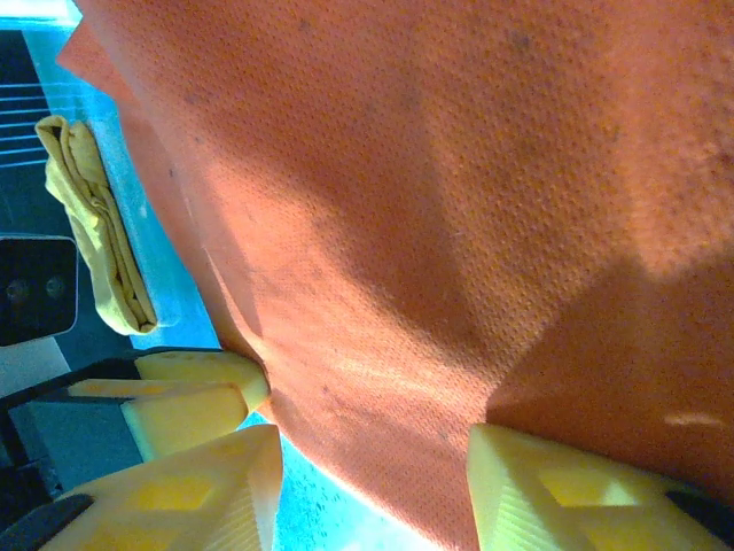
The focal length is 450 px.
- pixel [504, 356] compared to pixel [44, 442], nearer: pixel [504, 356]
- depth reading for pixel [499, 257] (inches): 3
- pixel [565, 428] observed depth (inches): 3
- depth of pixel [184, 99] (inches): 4
- nearer item, pixel [526, 41] vs pixel [92, 249]: pixel [526, 41]
- distance from pixel [565, 428] to pixel [184, 99] (inches): 5
